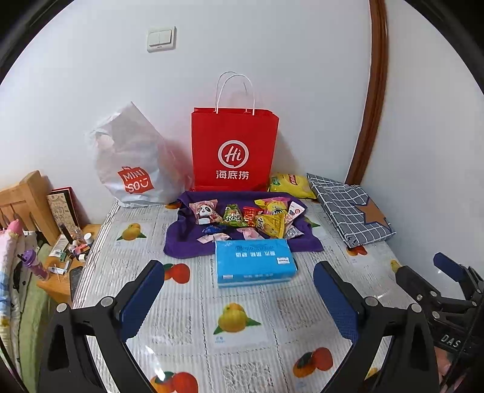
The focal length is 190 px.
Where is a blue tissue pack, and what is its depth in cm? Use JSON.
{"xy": [254, 261], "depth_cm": 34.6}
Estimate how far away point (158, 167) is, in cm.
45.3
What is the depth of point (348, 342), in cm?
25.3
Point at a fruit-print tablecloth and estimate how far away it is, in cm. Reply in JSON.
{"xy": [242, 326], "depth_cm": 29.3}
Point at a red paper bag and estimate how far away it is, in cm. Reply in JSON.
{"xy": [234, 151], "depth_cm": 49.7}
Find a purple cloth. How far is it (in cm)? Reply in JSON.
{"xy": [181, 242], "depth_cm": 39.4}
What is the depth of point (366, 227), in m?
0.501
